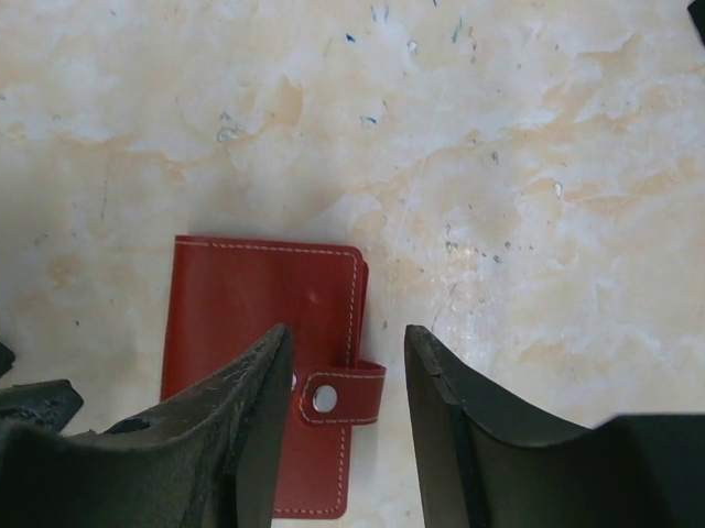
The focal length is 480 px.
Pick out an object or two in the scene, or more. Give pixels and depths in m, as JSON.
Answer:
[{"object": "snap strap", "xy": [343, 395], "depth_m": 0.172}, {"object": "holder", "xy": [247, 292], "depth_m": 0.178}]

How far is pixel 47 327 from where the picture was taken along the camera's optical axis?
0.639 feet

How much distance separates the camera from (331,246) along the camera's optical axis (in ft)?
0.59

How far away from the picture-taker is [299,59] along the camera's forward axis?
0.19 meters

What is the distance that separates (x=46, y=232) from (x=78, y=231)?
1.3cm

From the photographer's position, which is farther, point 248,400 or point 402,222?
point 402,222

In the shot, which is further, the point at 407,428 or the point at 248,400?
the point at 407,428

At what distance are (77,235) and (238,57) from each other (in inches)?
3.83

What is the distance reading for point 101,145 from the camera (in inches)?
7.60

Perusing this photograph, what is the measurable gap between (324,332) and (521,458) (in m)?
0.14

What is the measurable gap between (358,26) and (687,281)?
0.585 ft

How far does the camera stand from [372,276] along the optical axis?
198 millimetres

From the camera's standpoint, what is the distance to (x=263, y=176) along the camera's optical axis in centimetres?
19.6

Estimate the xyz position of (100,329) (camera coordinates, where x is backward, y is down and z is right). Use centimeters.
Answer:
(-19.5, 2.7, -10.3)

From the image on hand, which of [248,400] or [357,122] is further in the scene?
[357,122]

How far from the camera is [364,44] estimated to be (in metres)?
0.20

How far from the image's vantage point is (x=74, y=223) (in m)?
0.19

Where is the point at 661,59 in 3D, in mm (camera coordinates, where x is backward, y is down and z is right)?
(-199, -87, 132)
